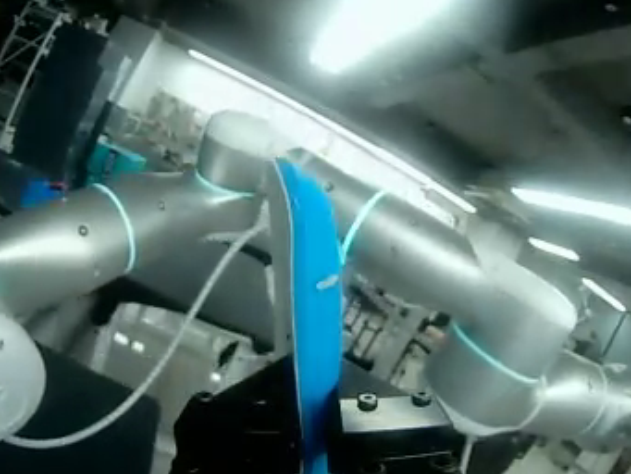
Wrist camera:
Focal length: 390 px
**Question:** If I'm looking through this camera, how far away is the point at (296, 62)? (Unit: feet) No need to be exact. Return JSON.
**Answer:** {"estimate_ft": 17}

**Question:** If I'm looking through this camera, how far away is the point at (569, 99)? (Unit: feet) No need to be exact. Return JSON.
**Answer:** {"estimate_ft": 10}

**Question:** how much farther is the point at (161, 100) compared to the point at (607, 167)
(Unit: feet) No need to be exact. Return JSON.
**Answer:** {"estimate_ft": 5}

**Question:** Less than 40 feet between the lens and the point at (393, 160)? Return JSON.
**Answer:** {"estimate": true}

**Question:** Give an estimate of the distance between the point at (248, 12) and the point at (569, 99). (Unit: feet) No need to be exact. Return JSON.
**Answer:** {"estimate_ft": 13}

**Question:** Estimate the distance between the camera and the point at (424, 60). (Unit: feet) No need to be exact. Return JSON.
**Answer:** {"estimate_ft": 12}

